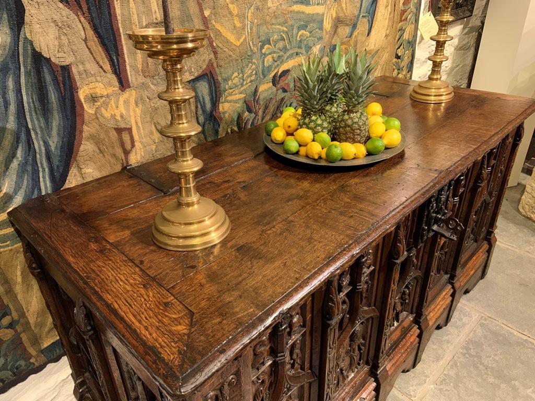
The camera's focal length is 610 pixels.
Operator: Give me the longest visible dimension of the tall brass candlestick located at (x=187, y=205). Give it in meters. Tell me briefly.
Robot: Looks like 0.53 m.
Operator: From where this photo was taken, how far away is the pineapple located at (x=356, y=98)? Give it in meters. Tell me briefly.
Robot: Looks like 1.86 m.
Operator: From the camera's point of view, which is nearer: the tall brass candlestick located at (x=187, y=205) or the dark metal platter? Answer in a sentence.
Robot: The tall brass candlestick is the nearer one.
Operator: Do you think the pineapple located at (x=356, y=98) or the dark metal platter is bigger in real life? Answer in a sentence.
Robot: It'd be the dark metal platter.
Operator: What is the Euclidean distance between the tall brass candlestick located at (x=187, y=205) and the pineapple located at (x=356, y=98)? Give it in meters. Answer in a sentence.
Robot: The distance is about 0.66 m.
